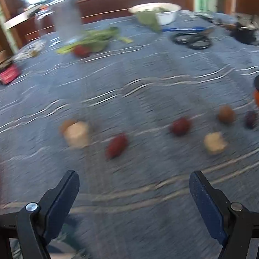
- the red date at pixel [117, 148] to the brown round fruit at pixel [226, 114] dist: 0.14 metres
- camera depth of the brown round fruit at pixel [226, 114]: 0.18 metres
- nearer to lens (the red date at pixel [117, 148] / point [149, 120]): the red date at pixel [117, 148]
